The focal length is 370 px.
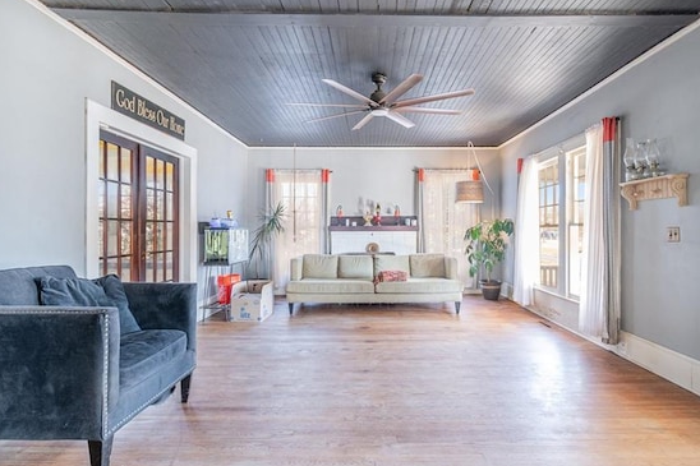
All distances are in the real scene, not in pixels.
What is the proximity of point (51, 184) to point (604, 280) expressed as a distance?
4.79 m

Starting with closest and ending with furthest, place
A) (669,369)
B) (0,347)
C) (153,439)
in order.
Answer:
(0,347) < (153,439) < (669,369)

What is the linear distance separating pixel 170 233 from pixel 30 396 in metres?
3.16

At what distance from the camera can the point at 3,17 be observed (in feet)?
8.07

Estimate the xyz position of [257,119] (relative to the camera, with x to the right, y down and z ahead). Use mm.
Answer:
(-1292, -1608, 5306)

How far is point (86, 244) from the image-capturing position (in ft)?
10.3

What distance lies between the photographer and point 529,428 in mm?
2196

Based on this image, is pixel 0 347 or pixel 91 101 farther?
pixel 91 101

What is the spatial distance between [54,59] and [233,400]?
2.81m

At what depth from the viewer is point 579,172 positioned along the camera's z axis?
14.2ft

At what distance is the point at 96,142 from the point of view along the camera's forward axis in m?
3.24

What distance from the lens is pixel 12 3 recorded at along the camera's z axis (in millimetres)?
2517

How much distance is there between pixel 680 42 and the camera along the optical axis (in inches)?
108

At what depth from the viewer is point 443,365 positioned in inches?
128

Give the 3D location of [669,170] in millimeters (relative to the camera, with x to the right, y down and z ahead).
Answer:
(2641, -516, 2863)

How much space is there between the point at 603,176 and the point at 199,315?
17.0 ft

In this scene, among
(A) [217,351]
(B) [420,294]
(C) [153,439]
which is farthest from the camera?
(B) [420,294]

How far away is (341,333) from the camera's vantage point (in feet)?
14.2

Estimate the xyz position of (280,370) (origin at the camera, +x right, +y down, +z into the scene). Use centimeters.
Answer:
(-59, 120, 322)

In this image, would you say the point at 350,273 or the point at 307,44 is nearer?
the point at 307,44

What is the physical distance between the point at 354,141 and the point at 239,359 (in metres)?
4.28

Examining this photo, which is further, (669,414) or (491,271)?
(491,271)

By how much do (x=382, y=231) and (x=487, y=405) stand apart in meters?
4.63
